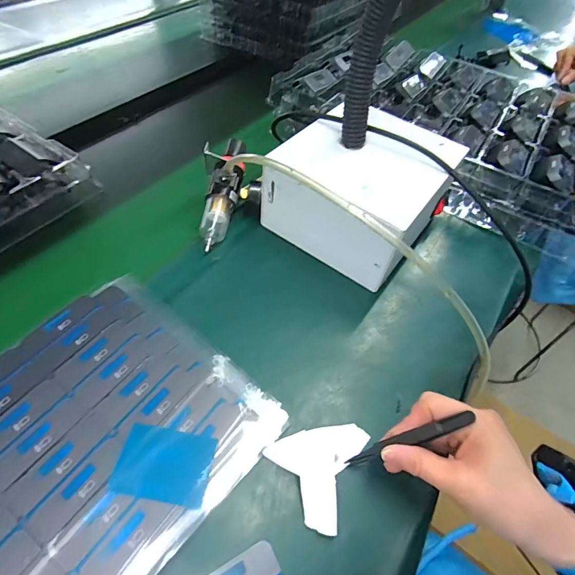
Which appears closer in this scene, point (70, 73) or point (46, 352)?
point (46, 352)

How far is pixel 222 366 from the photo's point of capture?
339 millimetres

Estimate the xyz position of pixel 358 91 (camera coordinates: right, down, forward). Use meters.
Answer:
(0.074, -0.205, 0.385)

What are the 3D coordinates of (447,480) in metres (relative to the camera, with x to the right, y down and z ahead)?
(0.110, 0.133, 0.253)

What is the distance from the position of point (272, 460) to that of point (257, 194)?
0.294 metres

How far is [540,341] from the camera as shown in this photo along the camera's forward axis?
128.5 cm

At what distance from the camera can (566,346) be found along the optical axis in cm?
122.7

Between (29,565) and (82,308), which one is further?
(82,308)

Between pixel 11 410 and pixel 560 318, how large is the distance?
1601 mm

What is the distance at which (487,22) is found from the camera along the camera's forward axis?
1.130m

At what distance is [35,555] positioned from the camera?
0.247 metres

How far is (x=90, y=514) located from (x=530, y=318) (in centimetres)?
145.0

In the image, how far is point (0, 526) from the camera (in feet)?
0.836

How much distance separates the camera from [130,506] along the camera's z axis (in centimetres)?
26.6

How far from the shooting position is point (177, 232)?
0.574 metres

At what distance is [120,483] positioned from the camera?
0.896ft

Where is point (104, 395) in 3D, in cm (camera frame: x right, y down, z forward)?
(-15.6, 9.2, 31.4)

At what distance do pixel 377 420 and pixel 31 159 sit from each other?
1.653 feet

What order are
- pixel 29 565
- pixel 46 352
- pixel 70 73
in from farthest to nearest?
pixel 70 73 > pixel 46 352 > pixel 29 565

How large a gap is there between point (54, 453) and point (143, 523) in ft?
0.297

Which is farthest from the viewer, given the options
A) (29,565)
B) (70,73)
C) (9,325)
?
(70,73)

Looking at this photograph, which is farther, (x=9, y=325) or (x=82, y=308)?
(x=9, y=325)

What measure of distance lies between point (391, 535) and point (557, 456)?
150mm
